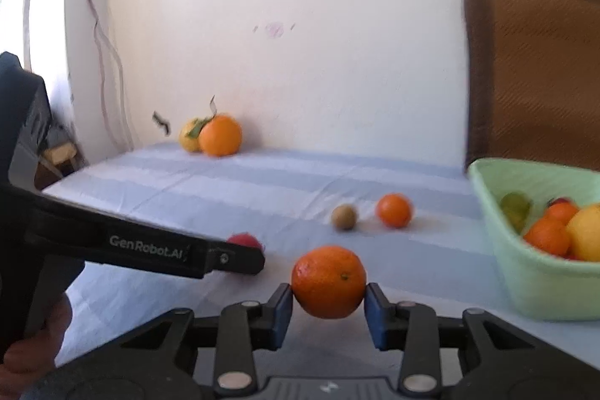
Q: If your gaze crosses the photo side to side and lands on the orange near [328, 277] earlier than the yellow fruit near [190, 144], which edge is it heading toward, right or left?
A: left
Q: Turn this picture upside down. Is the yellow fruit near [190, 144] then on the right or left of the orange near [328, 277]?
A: right
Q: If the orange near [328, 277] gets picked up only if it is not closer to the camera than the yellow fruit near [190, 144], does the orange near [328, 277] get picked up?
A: no
